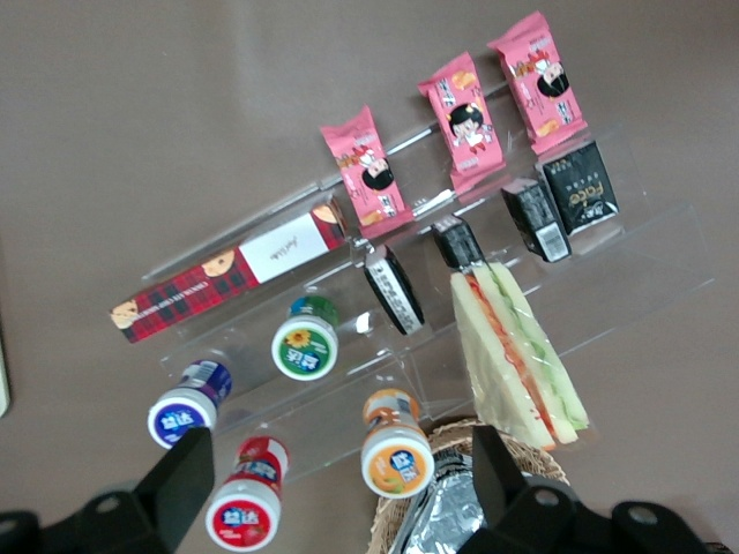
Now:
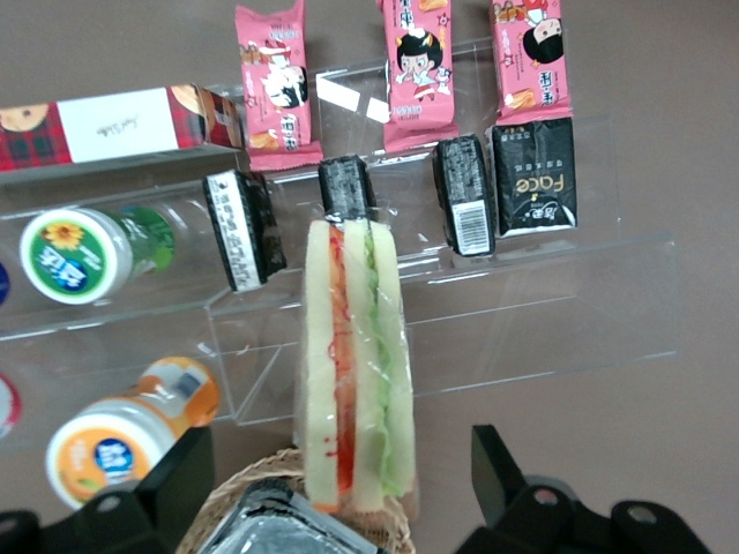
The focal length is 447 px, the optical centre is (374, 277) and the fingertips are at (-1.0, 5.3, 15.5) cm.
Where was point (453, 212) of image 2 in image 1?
[537, 237]
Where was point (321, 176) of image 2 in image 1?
[441, 241]
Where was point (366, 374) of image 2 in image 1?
[534, 365]
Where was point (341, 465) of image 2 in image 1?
[545, 422]
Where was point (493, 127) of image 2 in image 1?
[543, 164]
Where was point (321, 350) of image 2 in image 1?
[501, 359]
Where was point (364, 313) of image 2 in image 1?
[515, 327]
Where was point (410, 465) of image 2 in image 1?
[582, 409]
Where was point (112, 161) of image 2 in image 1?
[285, 273]
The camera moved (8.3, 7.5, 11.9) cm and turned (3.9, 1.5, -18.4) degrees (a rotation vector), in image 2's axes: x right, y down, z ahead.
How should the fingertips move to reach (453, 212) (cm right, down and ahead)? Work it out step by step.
Match in image 1: (537, 237)
Lens distortion: small
Without the rotation = (537, 237) rotated by (-3.9, -1.5, 18.4) degrees = (523, 318)
Parallax in y = 318 - 212 = 106 px
Pixels from centre = 318 - 277 = 41 px
Depth = (focal length * move down - pixels from centre * move ahead) / parallax = (447 * 7.5 - 41 * 11.9) / 106 = (3352.5 - 487.9) / 106 = 2864.6 / 106 = 27.0 cm
Right of the camera = (x - centre x) * depth / focal length = (453 - 374) * 27.0 / 447 = 4.8 cm
Down from the camera = (y - centre y) * depth / focal length = (212 - 277) * 27.0 / 447 = -3.9 cm
Offset = (right, down, depth) - fingertips = (4.8, -3.9, 27.0) - (-1.0, 5.3, 15.5) = (5.8, -9.2, 11.5) cm
Is that point where the fingertips would close? no
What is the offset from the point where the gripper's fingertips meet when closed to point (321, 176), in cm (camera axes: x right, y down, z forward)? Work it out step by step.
Match in image 1: (441, 241)
Lens distortion: small
Without the rotation = (441, 241) rotated by (-3.9, -1.5, 18.4) degrees = (432, 292)
Parallax in y = 292 - 176 = 116 px
Pixels from centre = 292 - 277 = 15 px
Depth = (focal length * move down - pixels from centre * move ahead) / parallax = (447 * 7.5 - 15 * 11.9) / 116 = (3352.5 - 178.5) / 116 = 3174 / 116 = 27.4 cm
Right of the camera = (x - centre x) * depth / focal length = (321 - 374) * 27.4 / 447 = -3.2 cm
Down from the camera = (y - centre y) * depth / focal length = (176 - 277) * 27.4 / 447 = -6.2 cm
Offset = (right, down, depth) - fingertips = (-3.2, -6.2, 27.4) - (-1.0, 5.3, 15.5) = (-2.2, -11.5, 11.9) cm
Is that point where the fingertips would close? no
